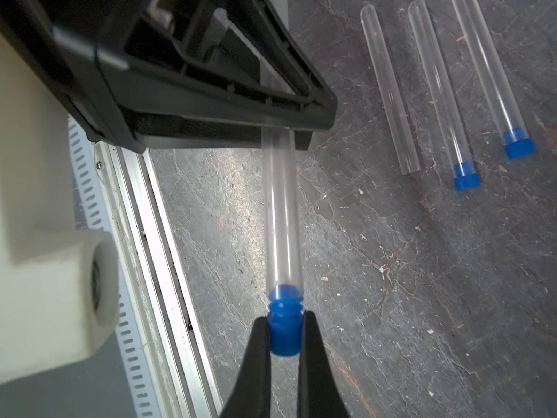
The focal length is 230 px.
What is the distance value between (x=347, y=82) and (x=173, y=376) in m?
0.37

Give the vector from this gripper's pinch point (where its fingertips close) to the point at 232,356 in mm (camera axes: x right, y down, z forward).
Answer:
(-53, 107, 173)

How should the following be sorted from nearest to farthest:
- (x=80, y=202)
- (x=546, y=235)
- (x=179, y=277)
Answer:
1. (x=546, y=235)
2. (x=179, y=277)
3. (x=80, y=202)

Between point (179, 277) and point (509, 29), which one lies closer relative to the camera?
point (509, 29)

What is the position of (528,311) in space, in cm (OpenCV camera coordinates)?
(20.6, 7.8, 19.5)

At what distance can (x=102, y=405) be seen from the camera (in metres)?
0.33

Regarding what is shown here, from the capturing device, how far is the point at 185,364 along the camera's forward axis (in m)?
0.29

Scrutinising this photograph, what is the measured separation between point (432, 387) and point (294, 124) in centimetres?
25.6

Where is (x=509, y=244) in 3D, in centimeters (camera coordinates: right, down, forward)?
(19.3, 2.8, 19.7)

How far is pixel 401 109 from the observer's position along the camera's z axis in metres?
0.20

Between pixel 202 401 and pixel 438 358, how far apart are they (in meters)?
0.26

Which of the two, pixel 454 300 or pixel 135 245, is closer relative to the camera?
pixel 454 300

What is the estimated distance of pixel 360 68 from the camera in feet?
0.73

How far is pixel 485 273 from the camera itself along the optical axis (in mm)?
202

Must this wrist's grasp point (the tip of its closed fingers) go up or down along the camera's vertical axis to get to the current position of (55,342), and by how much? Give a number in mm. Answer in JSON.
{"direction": "up", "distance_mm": 17}

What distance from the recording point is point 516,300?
0.20 metres

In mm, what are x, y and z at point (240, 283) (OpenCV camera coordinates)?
(-42, 77, 264)

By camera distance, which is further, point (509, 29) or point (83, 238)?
point (509, 29)

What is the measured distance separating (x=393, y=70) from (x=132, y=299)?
0.39m

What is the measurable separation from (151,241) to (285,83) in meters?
0.27

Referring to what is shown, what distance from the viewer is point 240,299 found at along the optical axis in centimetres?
26.4

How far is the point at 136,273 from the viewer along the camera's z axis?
30.2cm

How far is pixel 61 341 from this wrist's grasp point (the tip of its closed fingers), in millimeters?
68

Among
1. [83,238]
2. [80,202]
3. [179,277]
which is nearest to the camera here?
[83,238]

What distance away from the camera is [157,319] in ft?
0.98

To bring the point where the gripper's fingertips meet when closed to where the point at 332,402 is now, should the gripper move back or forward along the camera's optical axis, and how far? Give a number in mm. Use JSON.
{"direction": "back", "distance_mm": 35}

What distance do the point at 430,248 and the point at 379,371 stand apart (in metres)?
0.12
